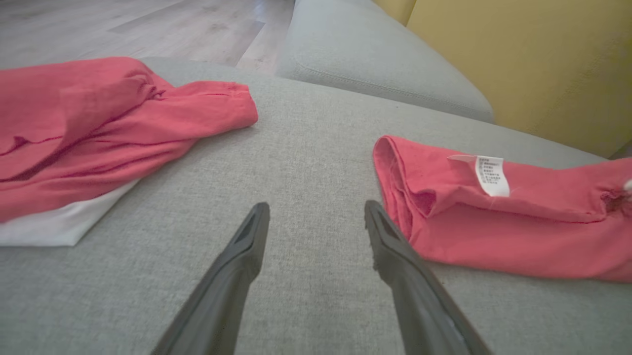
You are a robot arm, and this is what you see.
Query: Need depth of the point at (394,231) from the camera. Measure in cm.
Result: about 8.6 cm
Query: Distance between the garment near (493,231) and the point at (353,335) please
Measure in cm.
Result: about 13.4 cm
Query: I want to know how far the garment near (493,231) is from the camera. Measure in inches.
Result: about 7.1 in
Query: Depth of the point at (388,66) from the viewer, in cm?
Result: about 56.5 cm
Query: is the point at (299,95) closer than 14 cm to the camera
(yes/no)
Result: no
